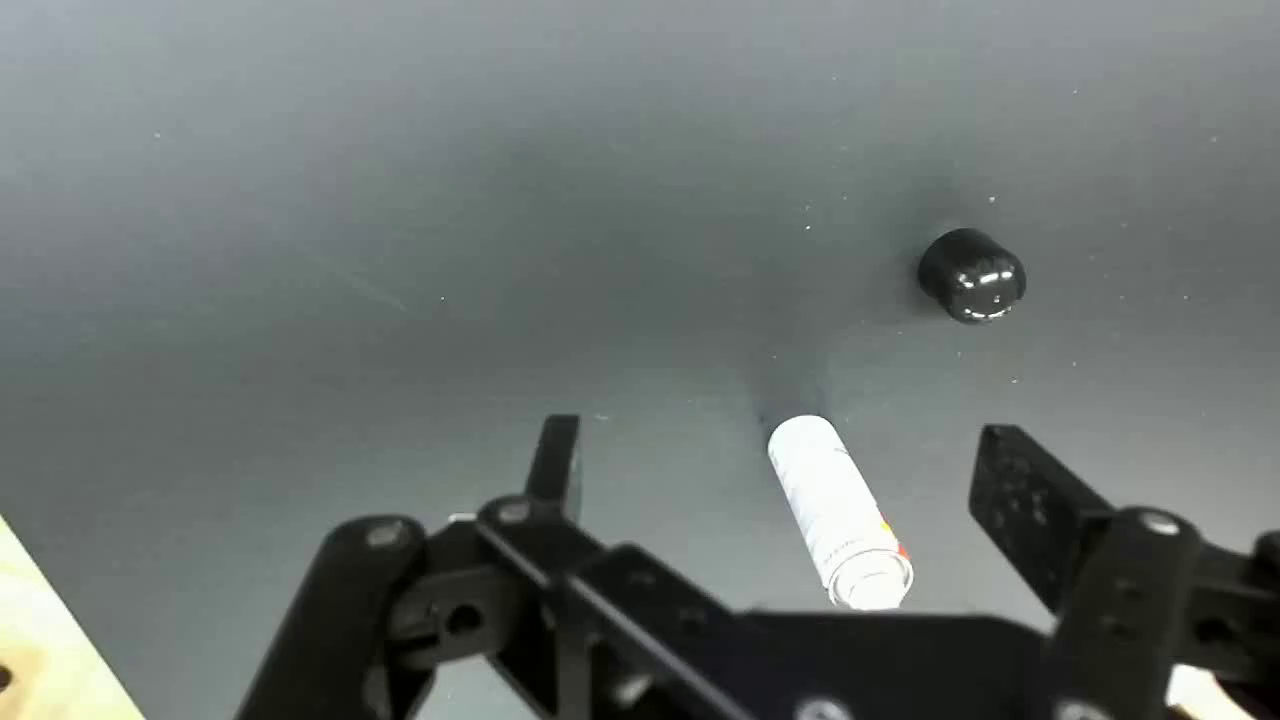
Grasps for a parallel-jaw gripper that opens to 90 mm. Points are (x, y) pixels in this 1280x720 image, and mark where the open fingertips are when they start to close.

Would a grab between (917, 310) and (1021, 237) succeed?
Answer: Yes

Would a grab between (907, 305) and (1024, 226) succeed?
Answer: Yes

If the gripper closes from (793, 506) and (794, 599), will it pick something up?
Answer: No

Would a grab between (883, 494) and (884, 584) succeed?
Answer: Yes

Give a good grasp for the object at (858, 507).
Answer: [[794, 542], [921, 543]]

